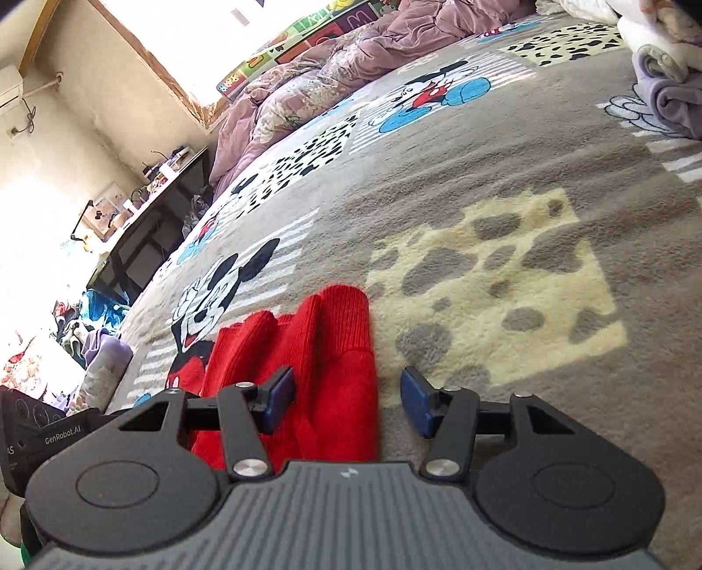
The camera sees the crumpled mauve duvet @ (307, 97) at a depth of 41.2 in.
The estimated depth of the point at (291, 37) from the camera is 44.5 in.
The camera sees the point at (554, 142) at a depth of 7.6 in.
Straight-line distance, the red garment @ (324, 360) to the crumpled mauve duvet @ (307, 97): 46.7 in.
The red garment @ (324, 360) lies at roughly 6.2 in from the camera.
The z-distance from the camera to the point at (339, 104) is 36.1 in.
